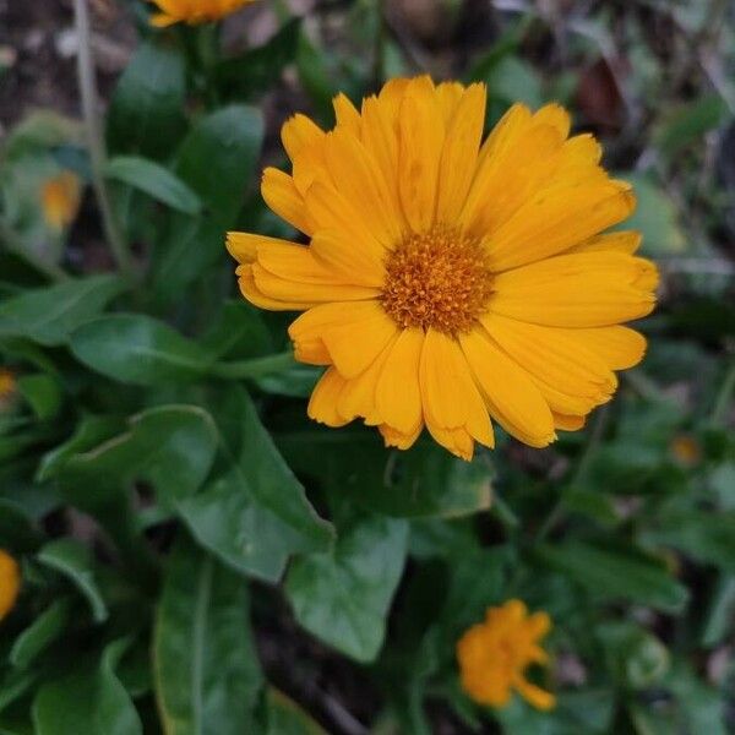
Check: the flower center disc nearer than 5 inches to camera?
No.
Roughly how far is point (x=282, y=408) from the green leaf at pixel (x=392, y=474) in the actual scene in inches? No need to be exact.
Just about 1 inch.
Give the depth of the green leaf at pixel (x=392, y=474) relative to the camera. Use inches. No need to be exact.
Approximately 9 inches.
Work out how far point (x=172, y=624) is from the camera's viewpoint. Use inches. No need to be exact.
It's about 10 inches away.
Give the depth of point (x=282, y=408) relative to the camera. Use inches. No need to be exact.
Roughly 10 inches from the viewpoint.
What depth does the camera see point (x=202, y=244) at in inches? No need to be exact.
Roughly 10 inches from the viewpoint.
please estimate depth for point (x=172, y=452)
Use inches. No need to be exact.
Around 9 inches.
